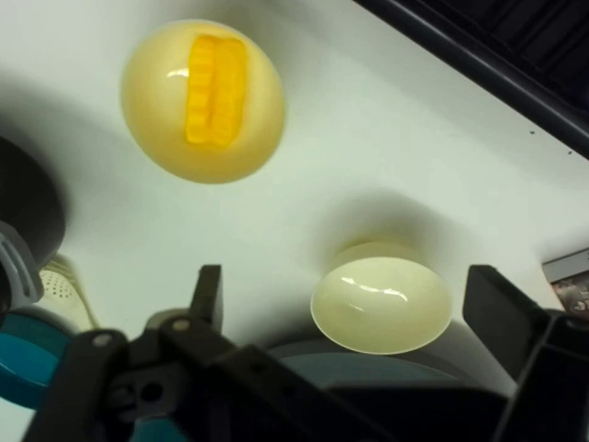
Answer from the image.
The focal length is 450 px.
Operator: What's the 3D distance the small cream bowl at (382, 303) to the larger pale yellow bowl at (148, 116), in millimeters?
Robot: 191 millimeters.
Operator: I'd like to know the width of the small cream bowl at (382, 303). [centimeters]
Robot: 8 centimeters.
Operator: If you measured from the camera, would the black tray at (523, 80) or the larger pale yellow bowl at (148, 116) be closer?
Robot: The black tray.
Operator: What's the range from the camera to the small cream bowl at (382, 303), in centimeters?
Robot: 30 centimeters.
